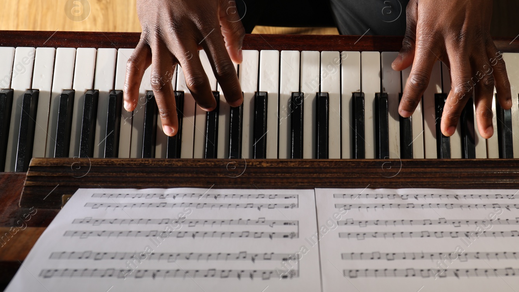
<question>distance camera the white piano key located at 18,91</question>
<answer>50.5 cm from the camera.</answer>
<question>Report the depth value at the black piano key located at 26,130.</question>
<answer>The camera is 49.2 cm from the black piano key located at 26,130.</answer>
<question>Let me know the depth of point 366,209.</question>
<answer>Estimated at 38.6 cm.</answer>
